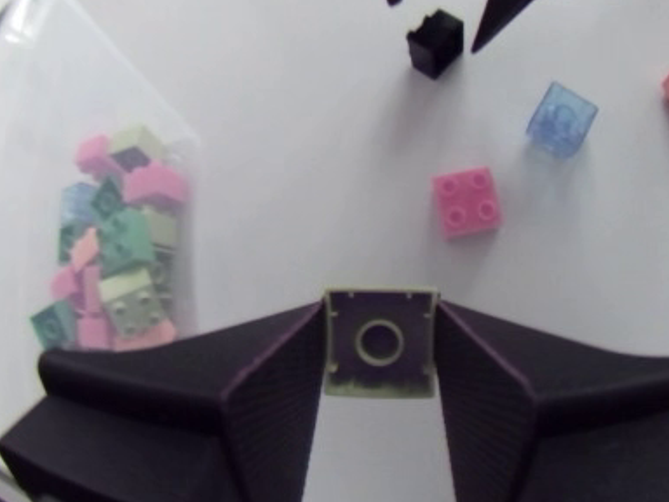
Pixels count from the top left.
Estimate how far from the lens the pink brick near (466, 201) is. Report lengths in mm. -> The depth is 198 mm.
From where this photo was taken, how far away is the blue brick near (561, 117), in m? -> Roughly 0.199 m.
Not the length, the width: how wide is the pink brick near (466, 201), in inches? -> That'd be about 1.3 in.
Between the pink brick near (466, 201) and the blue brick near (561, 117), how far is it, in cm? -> Close to 7.3 cm.
